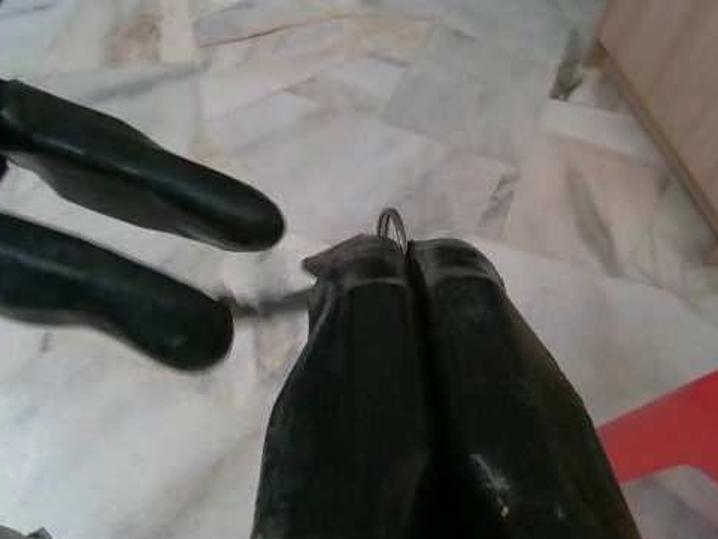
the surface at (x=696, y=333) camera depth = 99.1 centimeters.
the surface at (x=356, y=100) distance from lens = 125.0 centimeters.
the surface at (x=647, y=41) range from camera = 109.8 centimeters.
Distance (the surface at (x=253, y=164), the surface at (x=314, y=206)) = 15.6 centimeters.
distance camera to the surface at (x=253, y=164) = 115.6 centimeters.
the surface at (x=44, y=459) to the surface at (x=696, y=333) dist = 103.1 centimeters.
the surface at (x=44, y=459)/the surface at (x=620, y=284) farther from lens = The surface at (x=620, y=284).
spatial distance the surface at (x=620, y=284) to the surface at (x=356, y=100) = 64.1 centimeters.
